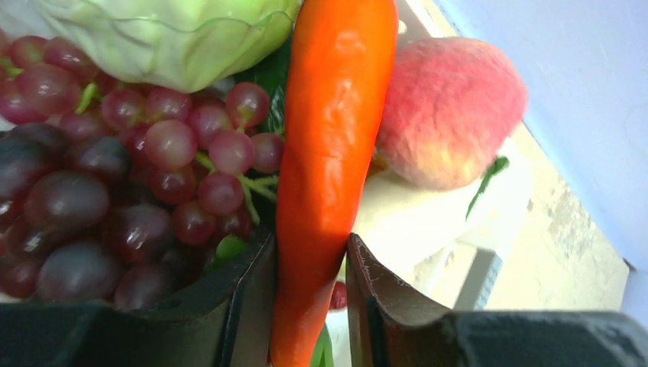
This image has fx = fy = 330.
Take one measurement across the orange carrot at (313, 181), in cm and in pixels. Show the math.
True size ≈ 3.2 cm
Endpoints: (280, 177), (363, 187)
Apparent size = √((363 - 280)² + (187 - 177)²) = 84 px
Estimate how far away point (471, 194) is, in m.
0.197
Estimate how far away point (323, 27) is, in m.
0.102
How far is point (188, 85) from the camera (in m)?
0.127
